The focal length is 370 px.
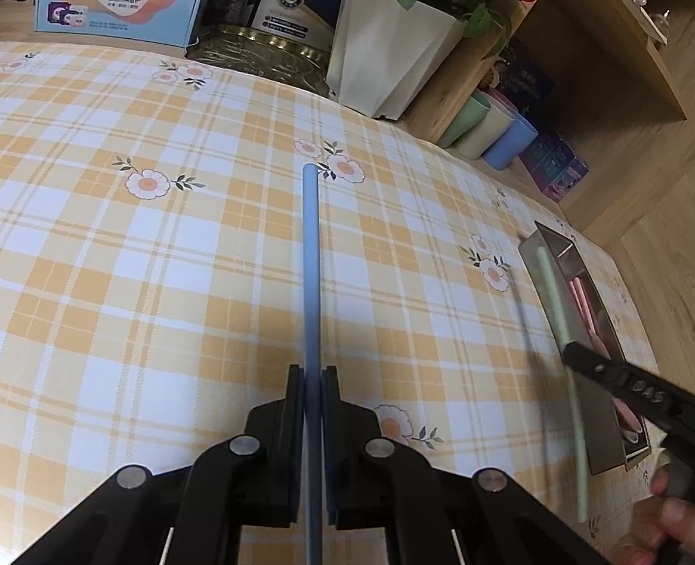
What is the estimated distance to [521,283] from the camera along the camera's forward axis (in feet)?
1.18

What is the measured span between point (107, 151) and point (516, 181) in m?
0.66

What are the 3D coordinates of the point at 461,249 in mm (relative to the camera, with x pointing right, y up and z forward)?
(109, 31, 337)

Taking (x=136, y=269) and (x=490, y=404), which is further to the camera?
(x=490, y=404)

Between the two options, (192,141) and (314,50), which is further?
(314,50)

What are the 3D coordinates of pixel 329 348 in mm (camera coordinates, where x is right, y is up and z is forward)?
(-10, -38, 208)

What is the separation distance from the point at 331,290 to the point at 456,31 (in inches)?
14.04

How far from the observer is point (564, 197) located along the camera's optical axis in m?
0.69

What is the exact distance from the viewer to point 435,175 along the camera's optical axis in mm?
405

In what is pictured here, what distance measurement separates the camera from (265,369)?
0.598ft

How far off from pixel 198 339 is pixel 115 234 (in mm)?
82

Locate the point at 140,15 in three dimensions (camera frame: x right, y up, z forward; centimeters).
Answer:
(-27.0, 36.7, 34.1)

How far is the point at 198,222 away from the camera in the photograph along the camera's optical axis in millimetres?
215

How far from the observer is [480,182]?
0.47 metres

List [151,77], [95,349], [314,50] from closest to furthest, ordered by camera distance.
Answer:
[95,349], [151,77], [314,50]

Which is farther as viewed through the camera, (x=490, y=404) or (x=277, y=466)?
(x=490, y=404)

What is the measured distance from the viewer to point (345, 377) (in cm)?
20.2

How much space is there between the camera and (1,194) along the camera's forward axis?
5.91 inches

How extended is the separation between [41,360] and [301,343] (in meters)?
0.14

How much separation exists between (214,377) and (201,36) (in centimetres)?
51.0

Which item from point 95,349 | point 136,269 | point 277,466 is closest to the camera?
point 277,466

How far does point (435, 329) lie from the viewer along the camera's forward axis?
25.7cm

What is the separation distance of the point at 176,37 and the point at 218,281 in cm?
41.7
